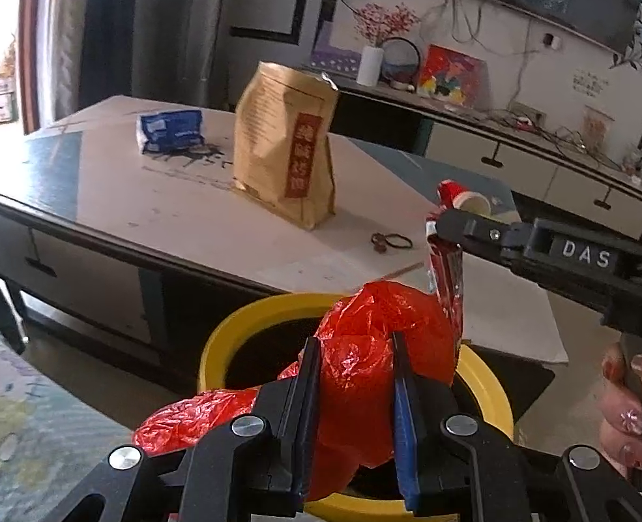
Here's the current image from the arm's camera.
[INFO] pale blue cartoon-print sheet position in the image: not in view
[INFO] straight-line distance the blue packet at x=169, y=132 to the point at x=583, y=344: 1556 millimeters
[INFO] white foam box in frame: NO
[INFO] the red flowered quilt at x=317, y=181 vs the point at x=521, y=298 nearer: no red flowered quilt in view
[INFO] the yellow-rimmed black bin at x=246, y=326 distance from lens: 372 millimeters
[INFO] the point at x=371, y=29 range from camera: 1764 millimeters
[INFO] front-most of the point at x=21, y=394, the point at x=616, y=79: the point at x=21, y=394
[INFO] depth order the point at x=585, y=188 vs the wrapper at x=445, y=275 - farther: the point at x=585, y=188
